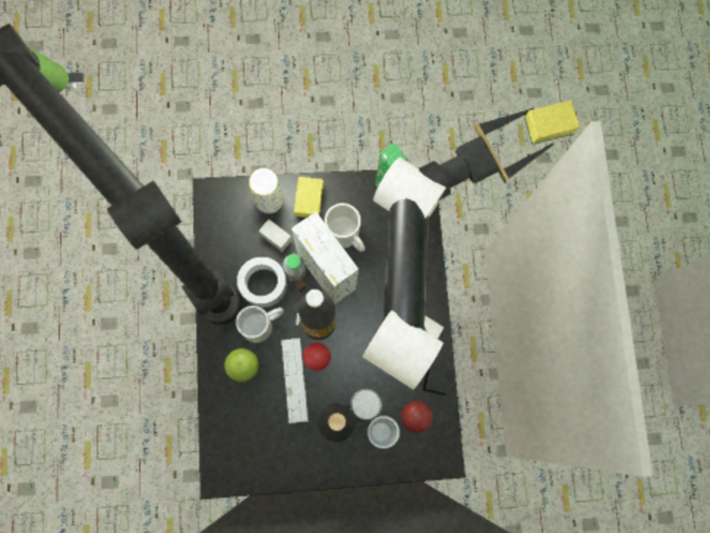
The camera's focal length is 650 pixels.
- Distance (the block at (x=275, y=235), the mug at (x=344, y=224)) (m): 0.17
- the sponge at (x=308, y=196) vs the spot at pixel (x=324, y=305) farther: sponge at (x=308, y=196)
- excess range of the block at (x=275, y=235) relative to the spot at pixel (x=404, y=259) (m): 0.34
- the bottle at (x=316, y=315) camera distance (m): 1.27
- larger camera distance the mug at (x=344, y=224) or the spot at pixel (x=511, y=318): spot at pixel (x=511, y=318)
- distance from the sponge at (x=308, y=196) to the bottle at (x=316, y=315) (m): 0.37
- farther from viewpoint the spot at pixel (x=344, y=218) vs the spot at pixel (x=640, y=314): spot at pixel (x=640, y=314)
